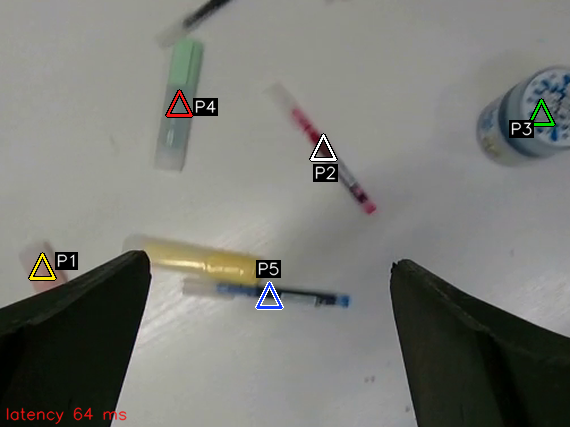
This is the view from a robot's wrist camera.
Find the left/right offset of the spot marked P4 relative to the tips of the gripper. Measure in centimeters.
Left by 8.7 cm.
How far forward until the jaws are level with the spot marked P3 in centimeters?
Approx. 18.2 cm.
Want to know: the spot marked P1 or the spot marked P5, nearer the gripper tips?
The spot marked P5.
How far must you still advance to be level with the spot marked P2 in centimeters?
Approx. 21.0 cm.
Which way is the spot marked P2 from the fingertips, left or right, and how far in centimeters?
Right by 3.7 cm.
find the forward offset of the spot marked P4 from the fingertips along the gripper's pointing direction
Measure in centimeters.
Approx. 23.4 cm.
